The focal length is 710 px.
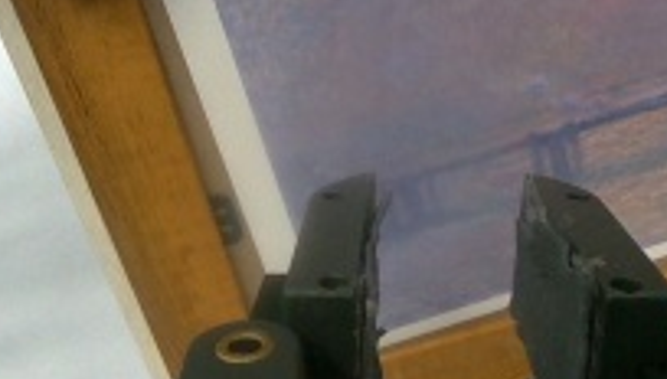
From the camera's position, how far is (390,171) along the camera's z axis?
17.9 centimetres

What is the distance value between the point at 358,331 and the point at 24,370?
0.22m

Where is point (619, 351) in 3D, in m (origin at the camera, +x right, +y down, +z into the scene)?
(0.030, 0.017, 0.072)

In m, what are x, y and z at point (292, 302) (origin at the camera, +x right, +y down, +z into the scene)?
(-0.004, 0.012, 0.076)

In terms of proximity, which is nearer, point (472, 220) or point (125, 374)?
point (472, 220)

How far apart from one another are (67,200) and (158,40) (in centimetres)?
18.5

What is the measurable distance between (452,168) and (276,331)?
0.378 feet

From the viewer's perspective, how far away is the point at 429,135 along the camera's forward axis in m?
0.18

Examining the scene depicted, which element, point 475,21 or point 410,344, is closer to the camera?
point 475,21

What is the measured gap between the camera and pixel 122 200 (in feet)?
0.55

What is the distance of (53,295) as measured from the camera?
0.920 feet

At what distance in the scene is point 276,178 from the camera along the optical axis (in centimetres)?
17.7

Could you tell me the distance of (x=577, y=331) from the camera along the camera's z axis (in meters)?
0.08

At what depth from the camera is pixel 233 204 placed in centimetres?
17.8

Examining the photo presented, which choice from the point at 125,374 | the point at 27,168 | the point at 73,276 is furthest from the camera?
the point at 27,168

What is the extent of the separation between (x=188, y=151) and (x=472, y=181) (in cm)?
7.1

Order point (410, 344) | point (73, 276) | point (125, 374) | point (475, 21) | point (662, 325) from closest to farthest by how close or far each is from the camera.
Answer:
point (662, 325), point (475, 21), point (410, 344), point (125, 374), point (73, 276)

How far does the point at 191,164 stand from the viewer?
0.17 m

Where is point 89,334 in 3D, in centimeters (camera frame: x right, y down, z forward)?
(-8.8, 5.3, 26.3)

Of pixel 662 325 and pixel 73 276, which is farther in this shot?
pixel 73 276

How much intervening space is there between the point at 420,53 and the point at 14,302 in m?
0.20

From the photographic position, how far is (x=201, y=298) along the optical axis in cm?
18.4
